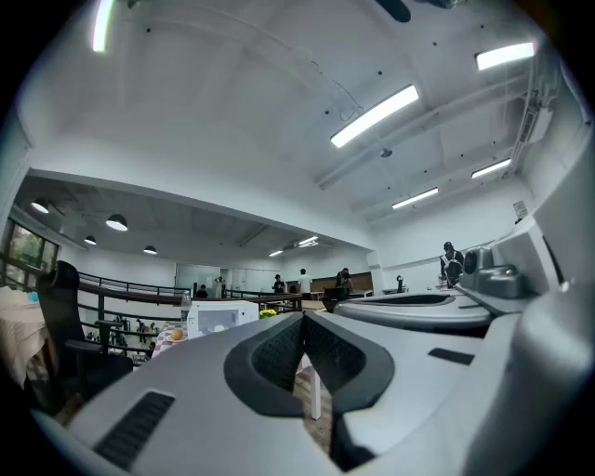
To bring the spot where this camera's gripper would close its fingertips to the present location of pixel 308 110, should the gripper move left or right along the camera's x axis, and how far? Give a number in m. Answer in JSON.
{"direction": "right", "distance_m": 0.141}

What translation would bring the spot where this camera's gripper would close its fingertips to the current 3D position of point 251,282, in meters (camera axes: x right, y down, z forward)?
(-2.244, 1.940, 6.172)

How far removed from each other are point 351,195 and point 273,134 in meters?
2.673

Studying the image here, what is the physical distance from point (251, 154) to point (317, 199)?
1.680 meters

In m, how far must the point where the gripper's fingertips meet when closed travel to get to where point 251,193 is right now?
2.219

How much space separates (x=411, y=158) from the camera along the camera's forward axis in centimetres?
239.8

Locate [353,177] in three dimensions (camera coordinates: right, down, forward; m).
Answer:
(1.348, -1.553, 3.165)

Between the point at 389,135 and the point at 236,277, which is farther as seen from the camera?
the point at 236,277

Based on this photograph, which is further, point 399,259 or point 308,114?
point 399,259

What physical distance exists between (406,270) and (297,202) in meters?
4.136

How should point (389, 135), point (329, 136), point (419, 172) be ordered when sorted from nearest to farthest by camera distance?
point (389, 135) < point (329, 136) < point (419, 172)

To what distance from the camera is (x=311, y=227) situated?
274.0cm

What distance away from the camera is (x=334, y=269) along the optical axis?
229.96 inches

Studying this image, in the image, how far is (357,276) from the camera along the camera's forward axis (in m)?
5.239

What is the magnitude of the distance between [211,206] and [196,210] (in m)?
2.983

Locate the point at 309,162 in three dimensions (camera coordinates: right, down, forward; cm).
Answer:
(22.1, -169.8, 282.8)

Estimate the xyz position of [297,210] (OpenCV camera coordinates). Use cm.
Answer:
(-3.7, -55.4, 260.3)

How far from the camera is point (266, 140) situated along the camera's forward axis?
2.315 m

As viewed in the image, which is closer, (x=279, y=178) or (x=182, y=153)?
(x=182, y=153)

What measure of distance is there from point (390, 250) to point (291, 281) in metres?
4.577

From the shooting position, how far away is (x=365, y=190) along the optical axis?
3606 mm

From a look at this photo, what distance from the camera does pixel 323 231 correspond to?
2975 mm

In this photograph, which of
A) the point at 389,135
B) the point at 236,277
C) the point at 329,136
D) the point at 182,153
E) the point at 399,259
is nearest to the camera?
the point at 182,153

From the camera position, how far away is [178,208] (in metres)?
3.582

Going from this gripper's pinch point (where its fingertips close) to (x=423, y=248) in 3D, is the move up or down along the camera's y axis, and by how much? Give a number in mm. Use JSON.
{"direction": "down", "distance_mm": 220}

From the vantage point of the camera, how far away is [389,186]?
3.405 m

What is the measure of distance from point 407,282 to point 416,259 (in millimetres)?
777
